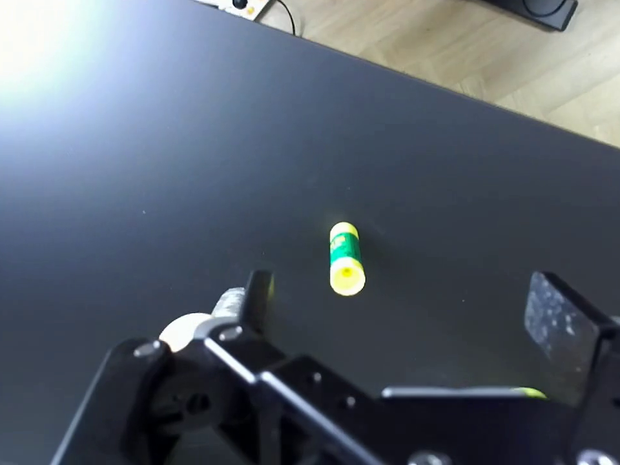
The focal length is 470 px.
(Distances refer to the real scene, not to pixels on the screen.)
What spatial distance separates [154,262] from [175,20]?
25.8 centimetres

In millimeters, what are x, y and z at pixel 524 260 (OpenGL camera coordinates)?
(238, -31, -522)

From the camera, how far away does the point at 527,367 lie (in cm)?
57.7

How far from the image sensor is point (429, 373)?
0.58 meters

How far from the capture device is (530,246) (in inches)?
20.29

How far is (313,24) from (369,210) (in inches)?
33.25

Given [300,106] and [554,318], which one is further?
[300,106]

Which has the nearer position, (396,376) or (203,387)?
(203,387)

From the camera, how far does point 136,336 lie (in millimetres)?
584

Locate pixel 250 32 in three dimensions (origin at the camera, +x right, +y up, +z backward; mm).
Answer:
(-56, 192, -456)

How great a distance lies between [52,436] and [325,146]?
1.780 feet

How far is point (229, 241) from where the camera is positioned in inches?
20.92

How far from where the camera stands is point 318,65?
46.2cm

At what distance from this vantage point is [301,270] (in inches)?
21.27

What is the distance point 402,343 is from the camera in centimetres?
57.0

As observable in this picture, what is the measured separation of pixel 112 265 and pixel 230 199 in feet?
0.54
